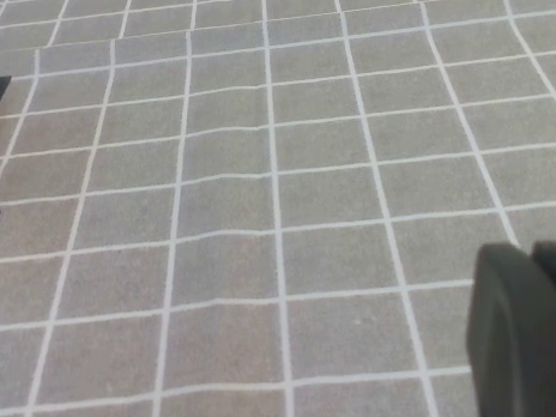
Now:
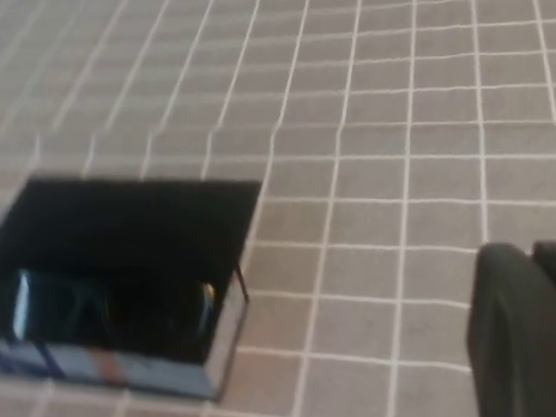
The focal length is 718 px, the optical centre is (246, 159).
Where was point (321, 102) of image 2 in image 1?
[99, 22]
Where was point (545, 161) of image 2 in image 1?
[330, 43]
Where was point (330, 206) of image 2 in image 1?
[102, 111]
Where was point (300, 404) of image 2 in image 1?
[58, 303]
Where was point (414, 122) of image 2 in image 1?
[196, 28]
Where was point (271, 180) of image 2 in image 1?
[35, 96]
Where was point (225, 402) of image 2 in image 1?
out of view
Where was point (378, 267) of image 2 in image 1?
[155, 158]
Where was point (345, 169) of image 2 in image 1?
[121, 76]
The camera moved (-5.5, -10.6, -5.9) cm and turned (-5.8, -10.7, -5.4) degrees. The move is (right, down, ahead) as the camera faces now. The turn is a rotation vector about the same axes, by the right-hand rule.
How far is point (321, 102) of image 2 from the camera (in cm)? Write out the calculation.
Same point in image 1: (99, 22)
Lens distortion: small
With the camera's turn undone = (99, 22) rotated by (5.8, 10.7, 5.4) degrees = (250, -59)
Shift in y = -59 − 102 = -161 px
Pixels from centre = -59 − 159 = -218 px
Depth = (focal length × move down − pixels from centre × move ahead) / shift = (718 × (-10.6) − (-218) × (-5.9)) / (-161) = (-7610.8 − 1286.2) / (-161) = -8897 / (-161) = 55.3 cm
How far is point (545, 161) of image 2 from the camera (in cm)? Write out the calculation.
Same point in image 1: (330, 43)
Lens distortion: small
With the camera's turn undone = (330, 43) rotated by (5.8, 10.7, 5.4) degrees = (489, -24)
Shift in y = -24 − 161 = -185 px
Pixels from centre = -24 − 159 = -183 px
Depth = (focal length × move down − pixels from centre × move ahead) / shift = (718 × (-10.6) − (-183) × (-5.9)) / (-185) = (-7610.8 − 1079.7) / (-185) = -8690.5 / (-185) = 47.0 cm
